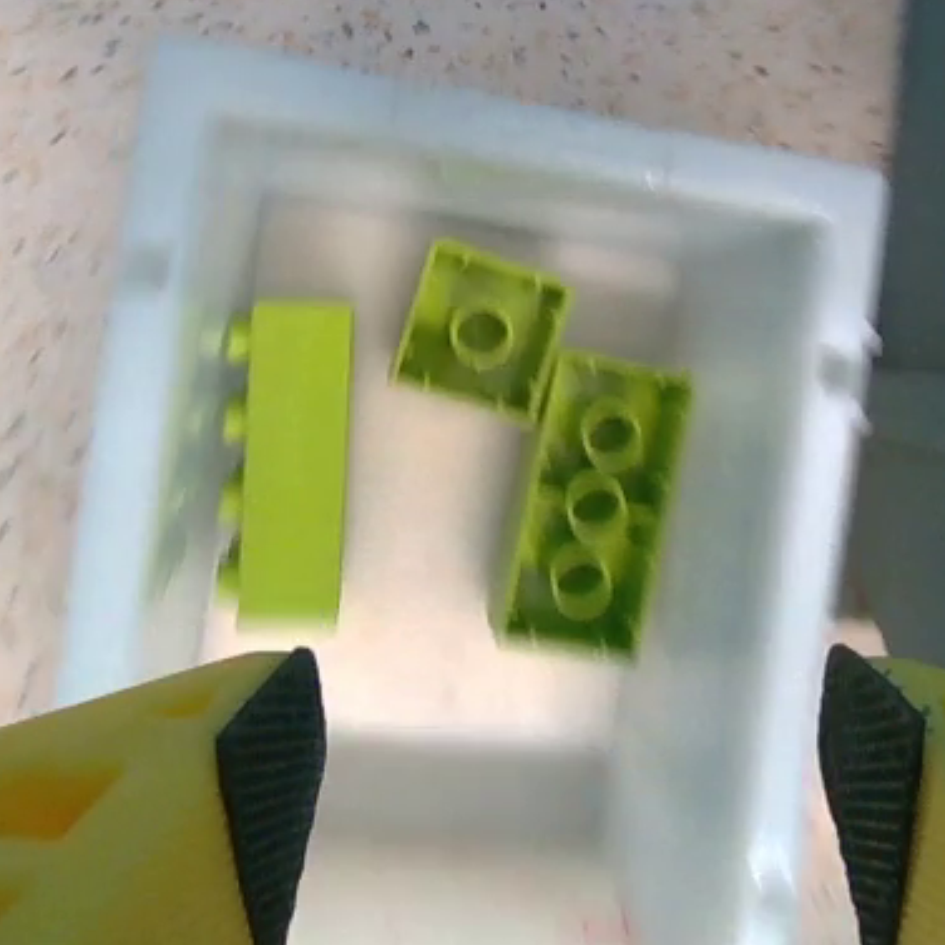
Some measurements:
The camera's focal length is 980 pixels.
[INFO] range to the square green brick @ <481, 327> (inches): 8.2
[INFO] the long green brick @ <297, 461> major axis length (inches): 2.5
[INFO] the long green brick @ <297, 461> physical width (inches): 0.8
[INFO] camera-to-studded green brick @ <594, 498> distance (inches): 8.4
